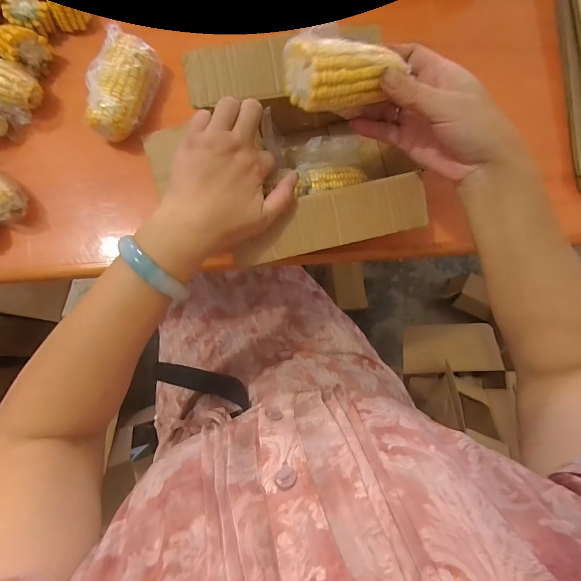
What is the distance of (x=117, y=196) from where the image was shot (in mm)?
412

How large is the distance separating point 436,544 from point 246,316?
0.45m

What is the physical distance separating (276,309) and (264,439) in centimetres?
32.7

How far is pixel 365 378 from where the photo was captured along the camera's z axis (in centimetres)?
45.7

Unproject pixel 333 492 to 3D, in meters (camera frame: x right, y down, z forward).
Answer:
(0.024, 0.112, 0.190)

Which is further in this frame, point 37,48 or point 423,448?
point 37,48

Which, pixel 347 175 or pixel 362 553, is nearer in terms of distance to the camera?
pixel 362 553

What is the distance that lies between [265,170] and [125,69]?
208 millimetres

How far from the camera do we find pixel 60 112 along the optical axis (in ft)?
1.35

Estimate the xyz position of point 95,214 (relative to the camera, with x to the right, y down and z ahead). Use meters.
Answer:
(-0.232, -0.091, 0.409)

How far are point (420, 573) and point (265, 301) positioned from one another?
445mm

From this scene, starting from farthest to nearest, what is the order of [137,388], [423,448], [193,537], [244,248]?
[137,388] → [244,248] → [423,448] → [193,537]

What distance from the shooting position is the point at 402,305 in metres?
1.16

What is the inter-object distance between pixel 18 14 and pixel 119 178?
0.689 ft

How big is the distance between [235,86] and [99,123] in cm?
15.3

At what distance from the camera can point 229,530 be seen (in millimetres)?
181

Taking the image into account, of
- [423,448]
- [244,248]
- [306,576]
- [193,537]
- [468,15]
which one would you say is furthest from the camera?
[468,15]

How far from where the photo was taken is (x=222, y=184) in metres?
0.29

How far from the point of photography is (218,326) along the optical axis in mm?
571

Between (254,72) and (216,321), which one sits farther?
(216,321)

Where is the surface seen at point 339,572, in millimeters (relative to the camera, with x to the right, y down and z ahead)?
(22, 125, 152)

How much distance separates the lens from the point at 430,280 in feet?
3.85

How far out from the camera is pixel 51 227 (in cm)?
40.1
